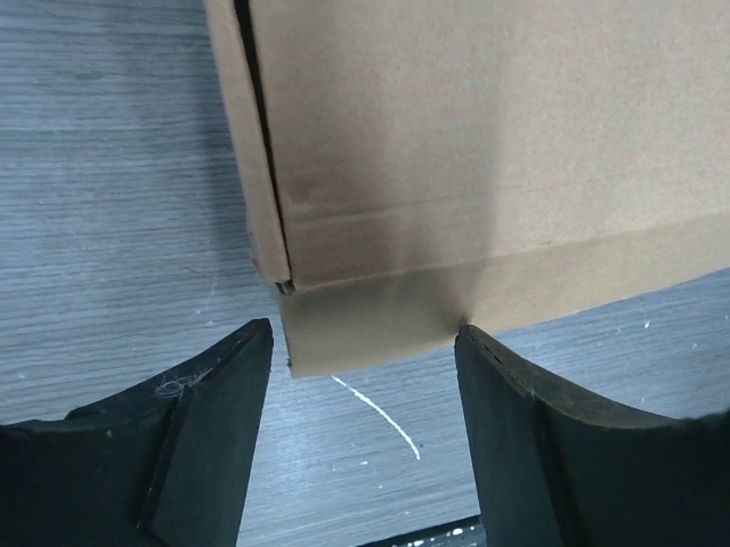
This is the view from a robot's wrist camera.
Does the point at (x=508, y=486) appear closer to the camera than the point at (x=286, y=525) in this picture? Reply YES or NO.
YES
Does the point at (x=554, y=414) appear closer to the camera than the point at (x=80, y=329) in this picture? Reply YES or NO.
YES
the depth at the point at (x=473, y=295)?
approx. 0.152m
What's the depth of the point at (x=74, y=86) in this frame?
approx. 0.125m
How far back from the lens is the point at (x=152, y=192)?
approx. 0.143m
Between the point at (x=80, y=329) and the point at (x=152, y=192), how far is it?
approx. 0.057m
